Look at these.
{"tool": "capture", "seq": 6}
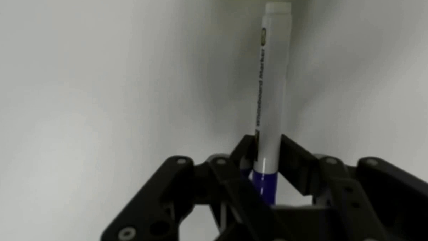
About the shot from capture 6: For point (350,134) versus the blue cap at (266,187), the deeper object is point (350,134).
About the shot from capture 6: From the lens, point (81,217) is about 235mm away.
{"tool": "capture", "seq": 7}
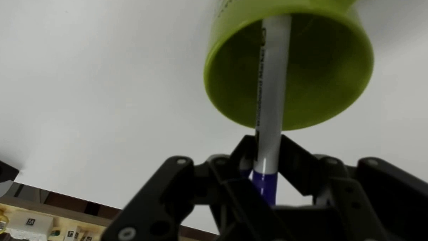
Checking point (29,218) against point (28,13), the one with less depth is point (28,13).
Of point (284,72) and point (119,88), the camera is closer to point (284,72).
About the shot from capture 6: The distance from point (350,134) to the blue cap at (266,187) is 152mm.
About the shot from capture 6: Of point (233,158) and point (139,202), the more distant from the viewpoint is point (233,158).
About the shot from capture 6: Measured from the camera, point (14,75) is 182mm away.
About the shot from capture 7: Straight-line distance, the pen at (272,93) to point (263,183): 58mm.
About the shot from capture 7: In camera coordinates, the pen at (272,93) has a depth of 142mm.
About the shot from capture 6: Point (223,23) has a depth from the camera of 175mm.
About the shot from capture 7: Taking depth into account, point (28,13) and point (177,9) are 133mm apart.
